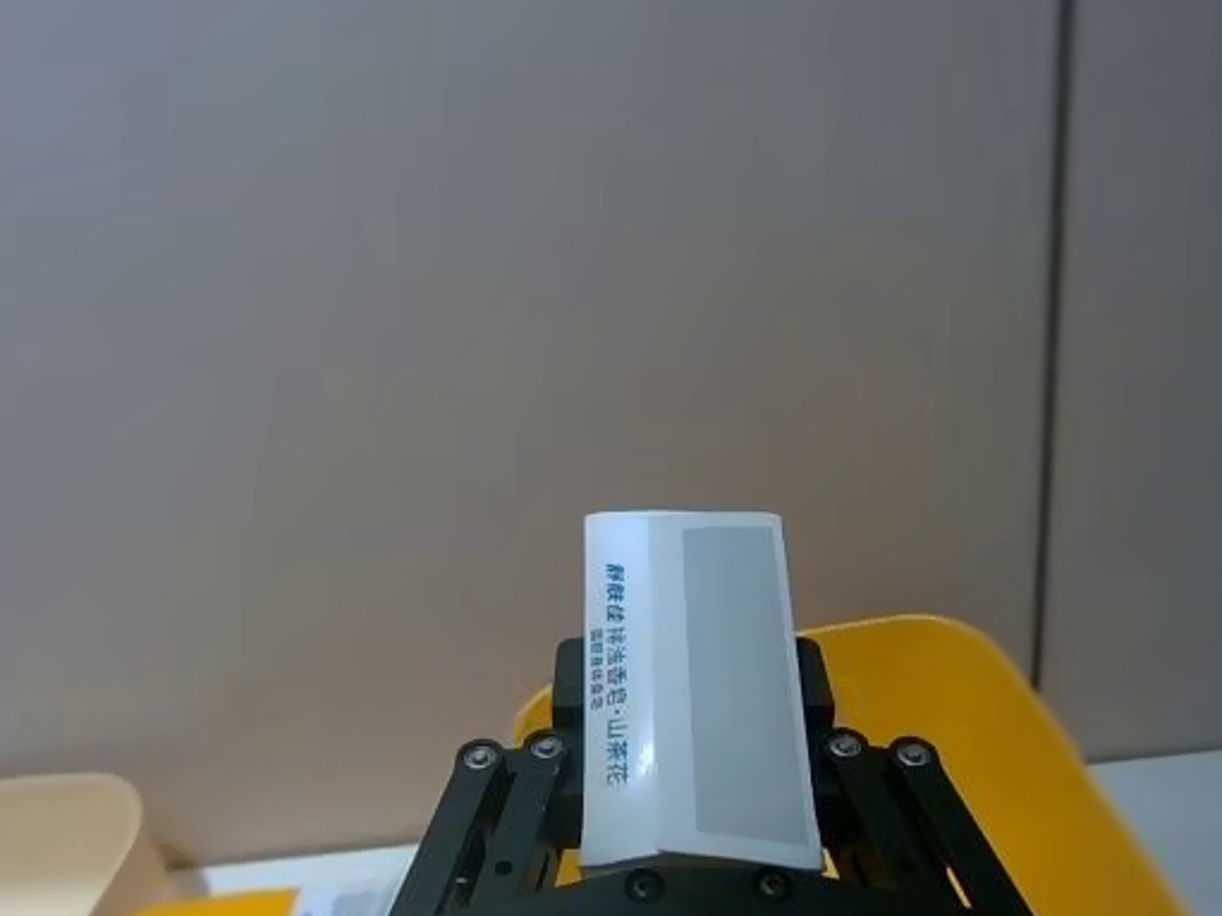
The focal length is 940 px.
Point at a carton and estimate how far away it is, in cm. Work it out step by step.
Location: (689, 678)
Opposite edges: (584, 691), (799, 691)
Size in pixels = 799 - 584 = 215 px
Actual size: about 3.4 cm
Distance from the camera = focal length * actual size / size in pixels = 940 * 3.4 / 215 = 14.9 cm
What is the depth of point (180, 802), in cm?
48.5
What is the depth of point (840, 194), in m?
0.332
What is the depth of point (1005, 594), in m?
0.418
